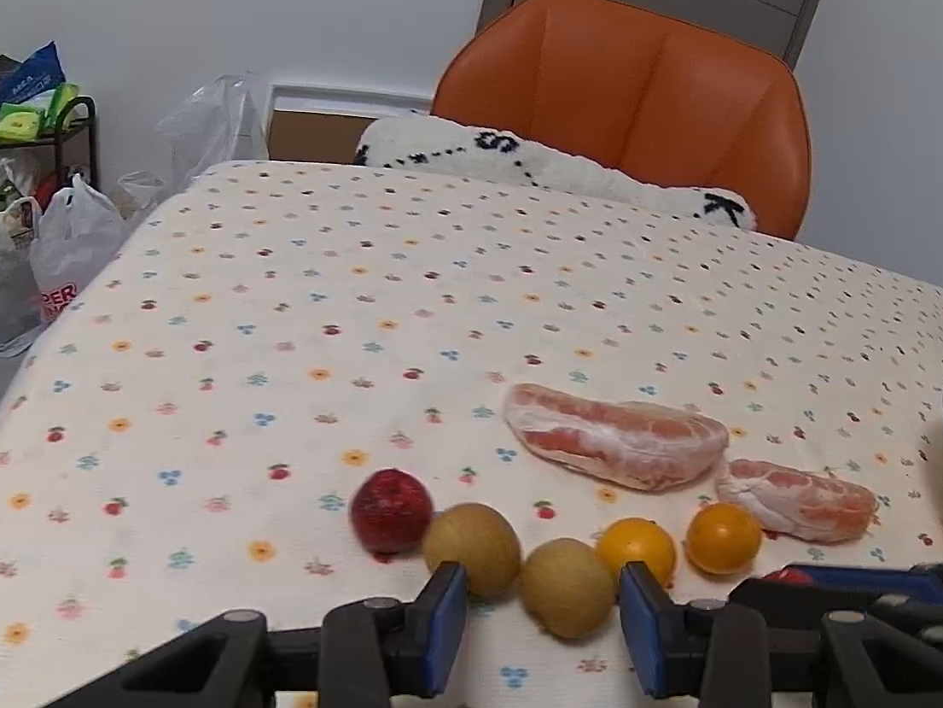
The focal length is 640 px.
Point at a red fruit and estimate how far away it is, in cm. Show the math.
Position in the image: (392, 513)
Edges: (370, 553), (409, 475)
Size in pixels = sqrt((409 - 370)^2 + (553 - 475)^2) = 87 px
True size ≈ 2.5 cm
Depth = focal length * true size / size in pixels = 640 * 2.5 / 87 = 18.4 cm
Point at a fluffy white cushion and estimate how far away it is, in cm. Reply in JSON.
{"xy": [554, 172], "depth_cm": 68.2}
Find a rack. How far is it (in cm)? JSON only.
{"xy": [94, 144], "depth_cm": 125.1}
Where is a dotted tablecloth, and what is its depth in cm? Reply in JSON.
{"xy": [298, 334], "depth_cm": 25.0}
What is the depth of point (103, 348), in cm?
21.1
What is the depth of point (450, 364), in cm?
25.8
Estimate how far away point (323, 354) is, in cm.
24.5
